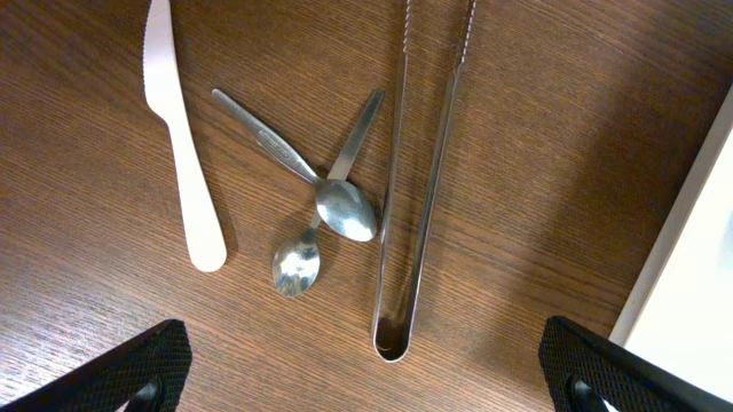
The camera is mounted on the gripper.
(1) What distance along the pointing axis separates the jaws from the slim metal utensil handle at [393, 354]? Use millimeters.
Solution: approx. 95 mm
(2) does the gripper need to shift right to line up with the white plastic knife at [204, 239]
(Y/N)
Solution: N
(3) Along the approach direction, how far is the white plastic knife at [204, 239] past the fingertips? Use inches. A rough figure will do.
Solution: approx. 5 in
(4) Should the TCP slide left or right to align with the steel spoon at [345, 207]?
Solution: left
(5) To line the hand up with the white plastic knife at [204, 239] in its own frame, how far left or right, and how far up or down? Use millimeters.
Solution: left 98 mm and down 44 mm
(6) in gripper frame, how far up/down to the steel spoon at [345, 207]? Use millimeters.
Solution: down 25 mm
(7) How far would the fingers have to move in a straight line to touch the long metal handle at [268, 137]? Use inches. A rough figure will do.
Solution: approx. 7 in
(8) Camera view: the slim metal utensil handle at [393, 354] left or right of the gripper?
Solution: right
